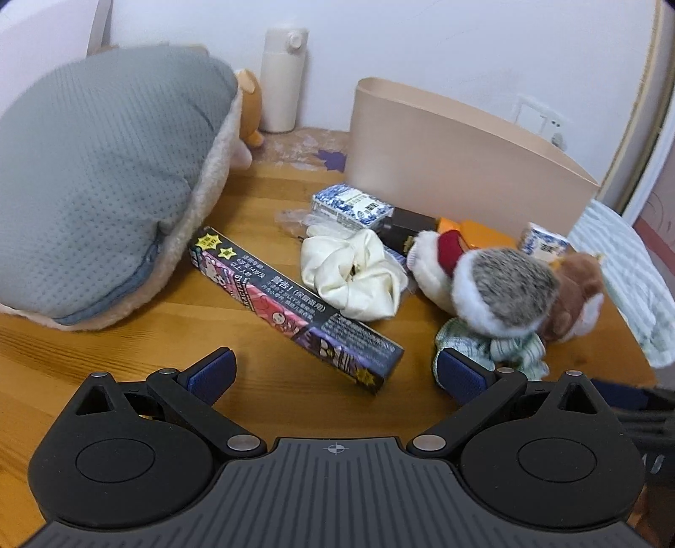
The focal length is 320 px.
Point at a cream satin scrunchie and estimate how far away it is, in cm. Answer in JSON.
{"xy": [352, 272], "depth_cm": 18.9}
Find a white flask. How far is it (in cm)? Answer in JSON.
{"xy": [284, 54], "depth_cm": 37.0}
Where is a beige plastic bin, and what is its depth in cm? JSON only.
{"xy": [427, 153], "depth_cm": 26.1}
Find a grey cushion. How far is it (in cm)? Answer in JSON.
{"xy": [106, 145], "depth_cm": 13.8}
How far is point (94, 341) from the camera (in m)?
0.151
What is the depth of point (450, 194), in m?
0.286
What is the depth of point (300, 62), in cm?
39.7
